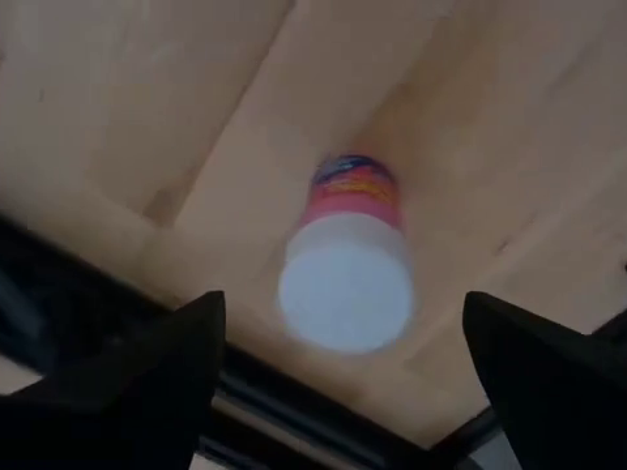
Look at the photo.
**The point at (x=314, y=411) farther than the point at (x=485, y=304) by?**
147 mm

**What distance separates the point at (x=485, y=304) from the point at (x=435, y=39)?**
107 mm

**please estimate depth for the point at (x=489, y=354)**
93 mm

